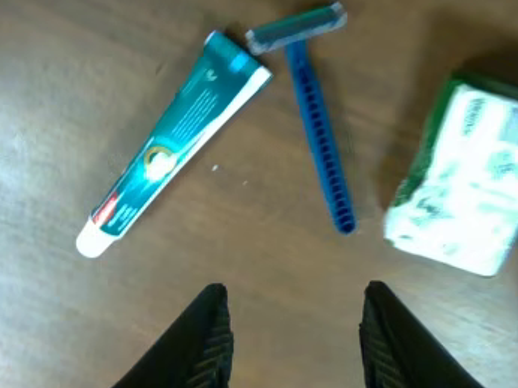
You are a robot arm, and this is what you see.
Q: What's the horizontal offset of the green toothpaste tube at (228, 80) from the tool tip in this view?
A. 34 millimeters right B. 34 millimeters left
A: B
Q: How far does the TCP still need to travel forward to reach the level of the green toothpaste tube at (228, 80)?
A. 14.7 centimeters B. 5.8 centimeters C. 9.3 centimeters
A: A
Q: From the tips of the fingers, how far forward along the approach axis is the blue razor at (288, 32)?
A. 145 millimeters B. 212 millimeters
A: A
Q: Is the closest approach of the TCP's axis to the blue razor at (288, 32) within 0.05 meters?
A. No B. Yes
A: B
